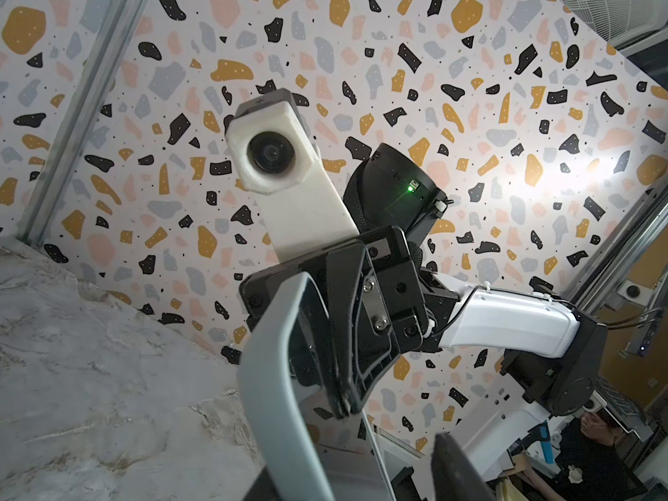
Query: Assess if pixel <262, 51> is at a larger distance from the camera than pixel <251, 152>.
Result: Yes.
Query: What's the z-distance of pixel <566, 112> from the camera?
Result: 68 cm.
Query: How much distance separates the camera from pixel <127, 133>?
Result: 69 cm.
